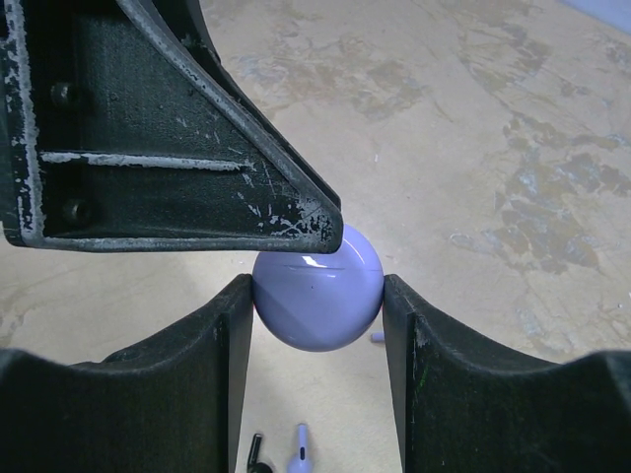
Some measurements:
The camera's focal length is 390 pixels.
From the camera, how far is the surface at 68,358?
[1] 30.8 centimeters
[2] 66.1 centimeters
1
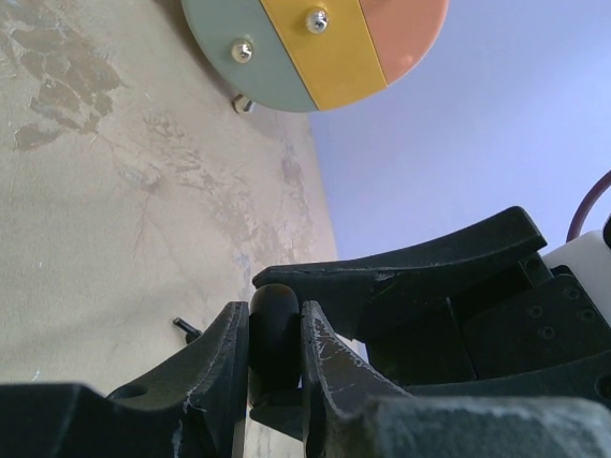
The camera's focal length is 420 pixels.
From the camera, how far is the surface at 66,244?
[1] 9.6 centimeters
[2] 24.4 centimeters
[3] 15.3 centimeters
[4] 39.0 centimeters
2
